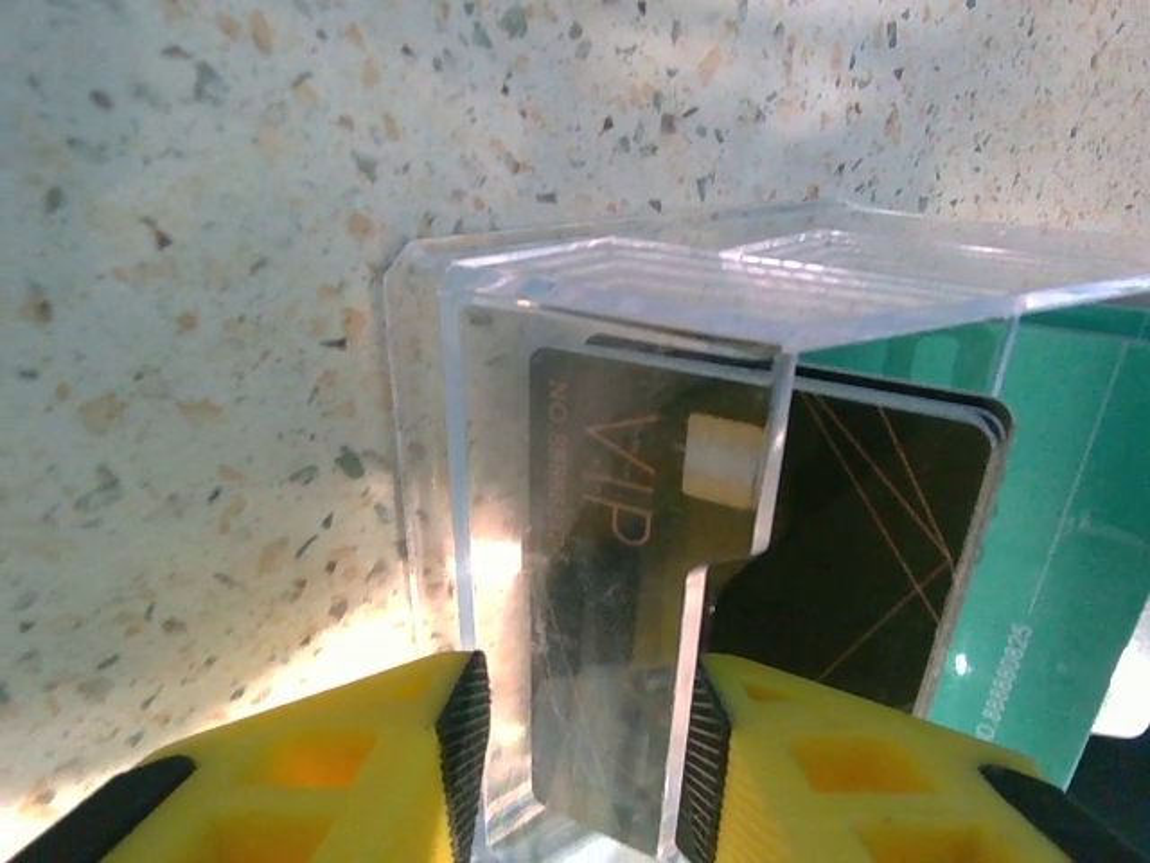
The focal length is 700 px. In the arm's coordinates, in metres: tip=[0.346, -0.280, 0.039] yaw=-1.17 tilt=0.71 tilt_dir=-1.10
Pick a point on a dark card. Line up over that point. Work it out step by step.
Dark card: at (865, 540)
Spot straight below the gripper: (487, 601)
Offset right in the picture ≈ 0.024 m
Offset up in the picture ≈ 0.023 m
Picture right, in the arm's axes = (cos(yaw), sin(yaw)) = (cos(-1.17), sin(-1.17)) = (0.390, -0.921)
Picture up, in the arm's axes = (-sin(yaw), cos(yaw)) = (0.921, 0.390)
Move = offset right × picture right + offset up × picture up = 0.024 × (0.390, -0.921) + 0.023 × (0.921, 0.390) = (0.031, -0.013) m
Goal = tip + move = (0.346, -0.280) + (0.031, -0.013) = (0.377, -0.293) m
Distance to move = √(0.031² + (-0.013)²) = 0.034 m
Lined up before the move (within 0.02 m)? 0.034 ≥ 0.02, so no
